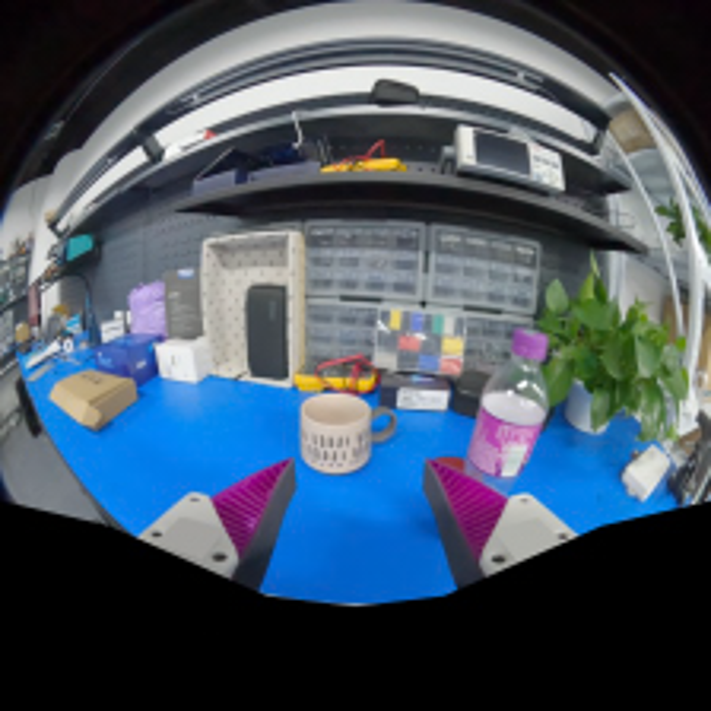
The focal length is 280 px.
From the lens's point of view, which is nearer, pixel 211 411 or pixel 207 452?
pixel 207 452

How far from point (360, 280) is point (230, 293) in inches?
13.42

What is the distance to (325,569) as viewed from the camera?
21.4cm

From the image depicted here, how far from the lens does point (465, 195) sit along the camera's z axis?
1.498 ft

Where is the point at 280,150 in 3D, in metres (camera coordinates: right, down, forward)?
(-0.198, -0.531, 0.557)

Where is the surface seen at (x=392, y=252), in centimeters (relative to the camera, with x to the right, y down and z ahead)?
(7.8, -22.5, 58.0)

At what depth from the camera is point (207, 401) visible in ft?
1.745

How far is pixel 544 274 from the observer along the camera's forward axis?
68.1cm

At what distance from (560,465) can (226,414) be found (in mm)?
622

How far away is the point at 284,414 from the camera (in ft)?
1.678

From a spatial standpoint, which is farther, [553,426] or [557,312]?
[553,426]

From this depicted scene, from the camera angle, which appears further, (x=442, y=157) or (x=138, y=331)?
(x=138, y=331)

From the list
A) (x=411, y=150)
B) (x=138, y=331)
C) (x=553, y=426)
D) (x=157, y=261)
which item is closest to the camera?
(x=553, y=426)

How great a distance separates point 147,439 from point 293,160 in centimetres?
74.0

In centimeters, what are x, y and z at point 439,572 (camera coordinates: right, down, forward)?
(8.5, 22.4, 20.6)

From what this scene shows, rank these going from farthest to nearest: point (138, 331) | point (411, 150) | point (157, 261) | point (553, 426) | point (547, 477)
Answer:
point (157, 261) > point (138, 331) > point (411, 150) > point (553, 426) > point (547, 477)

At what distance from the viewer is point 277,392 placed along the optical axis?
1.972 ft

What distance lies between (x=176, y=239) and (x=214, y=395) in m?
0.699

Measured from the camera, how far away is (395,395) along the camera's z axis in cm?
53.8

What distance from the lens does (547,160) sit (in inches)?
12.02

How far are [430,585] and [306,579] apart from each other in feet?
0.402

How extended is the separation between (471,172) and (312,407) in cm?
48.2

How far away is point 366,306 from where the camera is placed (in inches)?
24.69
